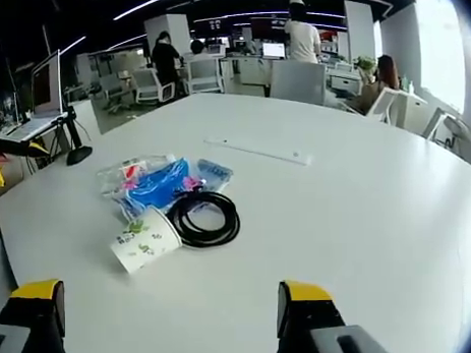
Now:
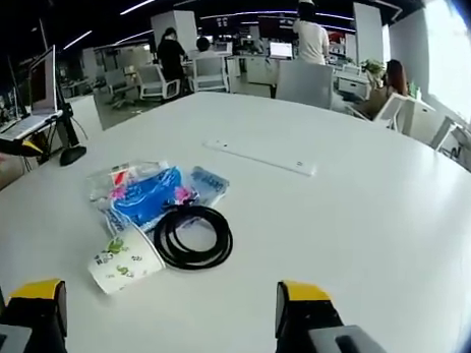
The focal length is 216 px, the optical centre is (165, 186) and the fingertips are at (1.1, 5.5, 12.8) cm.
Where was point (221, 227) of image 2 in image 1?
[228, 210]
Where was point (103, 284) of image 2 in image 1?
[125, 262]
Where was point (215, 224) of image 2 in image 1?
[223, 207]
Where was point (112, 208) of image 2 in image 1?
[127, 196]
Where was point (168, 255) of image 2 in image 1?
[183, 235]
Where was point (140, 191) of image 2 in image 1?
[151, 182]
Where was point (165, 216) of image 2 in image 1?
[176, 202]
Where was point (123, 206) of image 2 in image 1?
[137, 194]
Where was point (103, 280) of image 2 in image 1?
[125, 258]
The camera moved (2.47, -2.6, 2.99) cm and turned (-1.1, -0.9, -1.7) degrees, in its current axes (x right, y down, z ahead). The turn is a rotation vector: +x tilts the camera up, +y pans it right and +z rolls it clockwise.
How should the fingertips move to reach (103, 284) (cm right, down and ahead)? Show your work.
Match in image 1: (125, 262)
Lens distortion: too large to triangulate
Depth: about 22.8 cm
Right of the camera: about -7.4 cm
Down from the camera: about 11.5 cm
Offset = (right, down, depth) - fingertips = (-7.4, 11.5, 22.8) - (1.1, 5.5, 12.8) = (-8.5, 6.0, 10.0) cm
Would closing now pinch that exact spot? no
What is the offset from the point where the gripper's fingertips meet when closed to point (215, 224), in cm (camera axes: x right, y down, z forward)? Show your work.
Match in image 1: (223, 207)
Lens distortion: small
Without the rotation = (223, 207) rotated by (1.1, 0.9, 1.7) degrees = (226, 205)
Parallax in y = 205 - 224 = -19 px
Pixels from centre = 205 - 186 = 19 px
Depth = (focal length * move down - pixels from centre * move ahead) / parallax = (216 * (-2.6) - 19 * 2.99) / (-19) = (-561.6 - 56.81) / (-19) = -618.41 / (-19) = 32.5 cm
Right of the camera: about 7.7 cm
Down from the camera: about 5.8 cm
Offset = (right, down, depth) - fingertips = (7.7, 5.8, 32.5) - (1.1, 5.5, 12.8) = (6.6, 0.3, 19.7) cm
Would closing now pinch that exact spot? no
